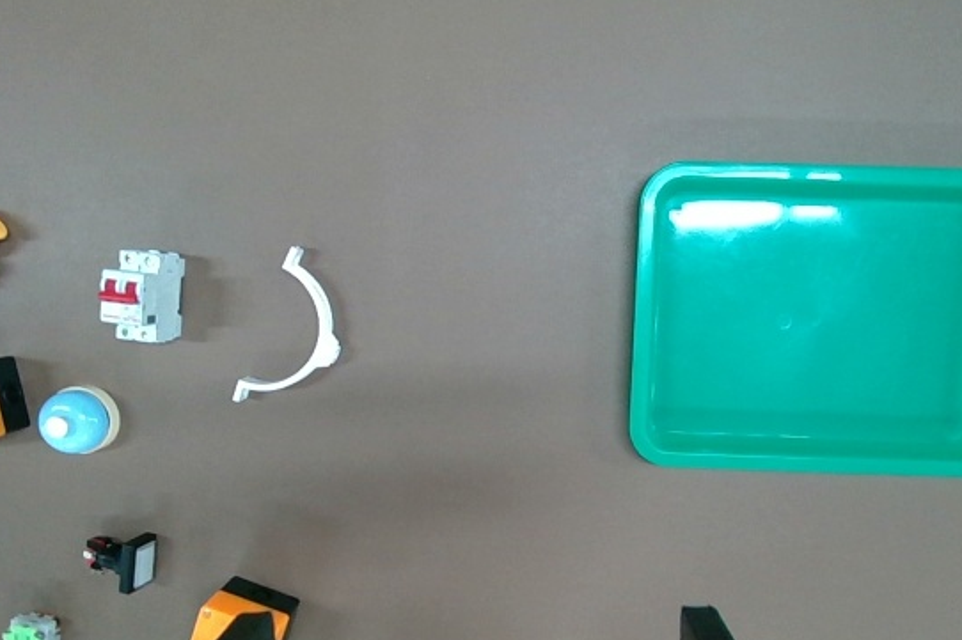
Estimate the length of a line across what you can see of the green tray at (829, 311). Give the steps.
Actual span ≈ 26.3 cm
Opposite edges: (828, 470), (838, 167)
Span in the image = √((838 − 828)² + (470 − 167)²) = 303 px
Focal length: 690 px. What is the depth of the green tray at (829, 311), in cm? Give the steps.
Depth = focal length × actual span / span in the image = 690 × 26.3 / 303 = 59.9 cm
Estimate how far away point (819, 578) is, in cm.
64.8
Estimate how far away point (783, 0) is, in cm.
57.6
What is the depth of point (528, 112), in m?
0.60
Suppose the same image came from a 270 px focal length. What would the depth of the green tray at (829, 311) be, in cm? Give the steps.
Depth = focal length × actual span / span in the image = 270 × 26.3 / 303 = 23.4 cm
